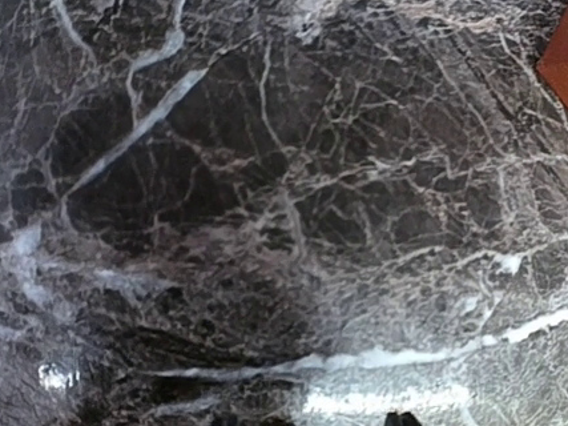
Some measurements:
the depth at point [355, 33]?
Answer: 11.5 cm
Quick one: depth of point [306, 280]?
Answer: 11.5 cm
Distance between point [289, 360] and point [355, 33] please
Answer: 8.8 cm
How far away does point [289, 360] sit from the point where this was shot?
Answer: 11.5 cm
Estimate the distance from the camera to point [15, 151].
Answer: 9.6 cm
Could you figure out which of point [127, 330] and point [546, 171] is farther away?
Answer: Point [546, 171]
Estimate how far from the lens point [526, 44] is.
Answer: 12.9 cm
